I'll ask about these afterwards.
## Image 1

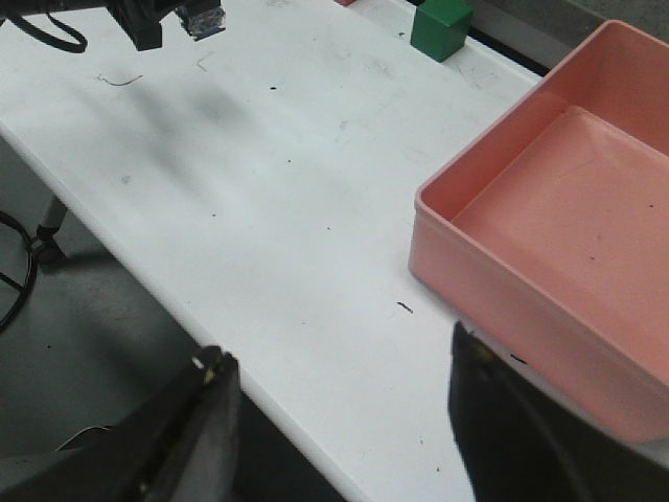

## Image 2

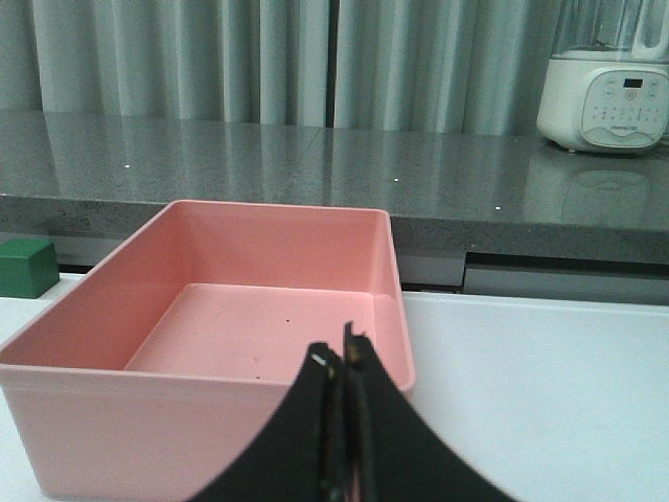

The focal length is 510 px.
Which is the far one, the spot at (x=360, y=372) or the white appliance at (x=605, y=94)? the white appliance at (x=605, y=94)
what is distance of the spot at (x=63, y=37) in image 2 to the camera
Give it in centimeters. 114.3cm
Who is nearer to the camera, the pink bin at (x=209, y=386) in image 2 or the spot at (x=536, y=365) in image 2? the pink bin at (x=209, y=386) in image 2
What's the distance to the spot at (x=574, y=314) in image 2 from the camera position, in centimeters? 57.6cm
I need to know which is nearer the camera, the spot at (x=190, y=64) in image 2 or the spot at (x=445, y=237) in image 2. the spot at (x=445, y=237) in image 2
